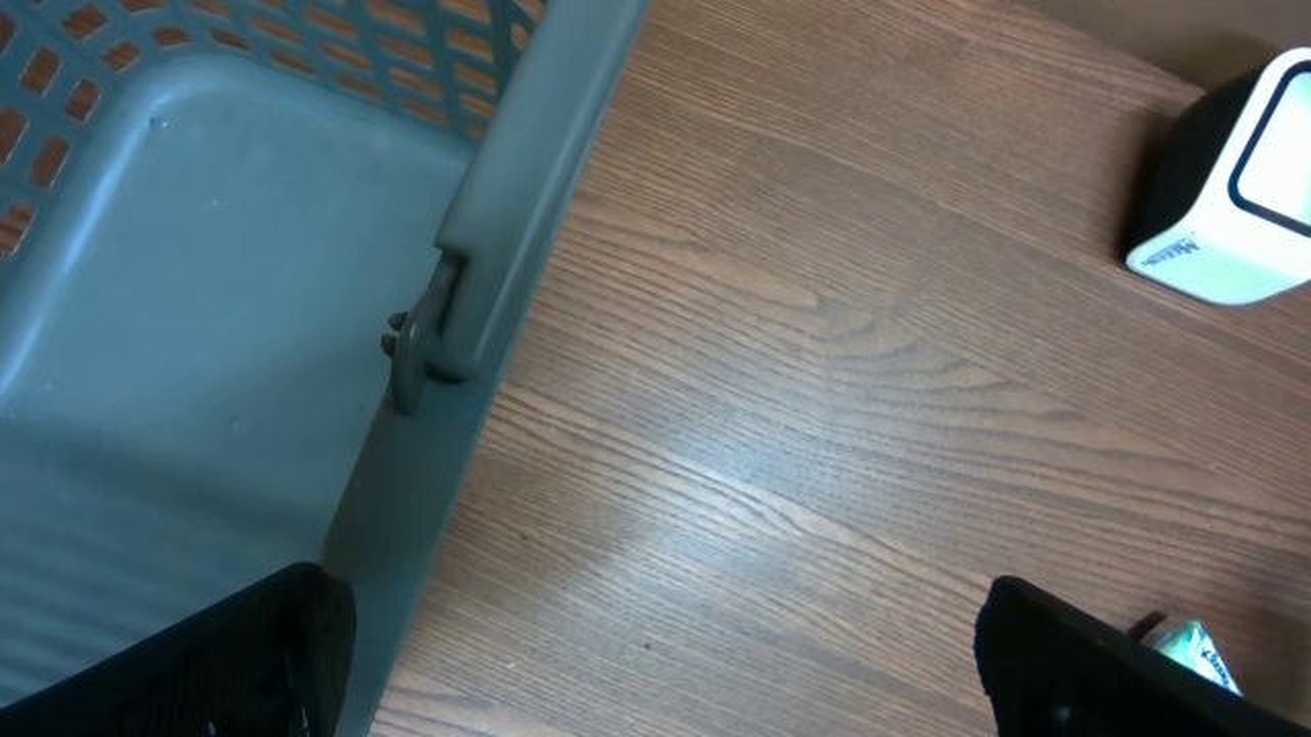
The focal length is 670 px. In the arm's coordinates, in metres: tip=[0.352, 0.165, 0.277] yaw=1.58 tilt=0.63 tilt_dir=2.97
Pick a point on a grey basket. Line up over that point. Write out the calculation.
Grey basket: pixel (257, 144)
Spot straight below the gripper: (591, 510)
Gap right in the picture ~ -0.196 m
Gap up in the picture ~ 0.206 m
Picture right, in the arm's axes = (cos(yaw), sin(yaw)) = (cos(1.58), sin(1.58)) = (-0.009, 1.000)
Picture up, in the arm's axes = (-sin(yaw), cos(yaw)) = (-1.000, -0.009)
Move = gap right * picture right + gap up * picture up = -0.196 * (-0.009, 1.000) + 0.206 * (-1.000, -0.009) = (-0.204, -0.198) m
Target = tip + move = (0.352, 0.165) + (-0.204, -0.198) = (0.148, -0.033) m
Distance to move = sqrt((-0.204)**2 + (-0.198)**2) = 0.284 m
Lined up before moving (within 0.02 m)? 0.284 >= 0.02, so no
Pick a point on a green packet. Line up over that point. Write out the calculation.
Green packet: pixel (1180, 641)
Spot straight below the gripper: (591, 510)
Gap right in the picture ~ 0.337 m
Gap up in the picture ~ -0.074 m
Picture right, in the arm's axes = (cos(yaw), sin(yaw)) = (cos(1.58), sin(1.58)) = (-0.009, 1.000)
Picture up, in the arm's axes = (-sin(yaw), cos(yaw)) = (-1.000, -0.009)
Move = gap right * picture right + gap up * picture up = 0.337 * (-0.009, 1.000) + (-0.074) * (-1.000, -0.009) = (0.071, 0.338) m
Target = tip + move = (0.352, 0.165) + (0.071, 0.338) = (0.423, 0.503) m
Distance to move = sqrt(0.071**2 + 0.338**2) = 0.345 m
Lined up before moving (within 0.02 m)? 0.345 >= 0.02, so no
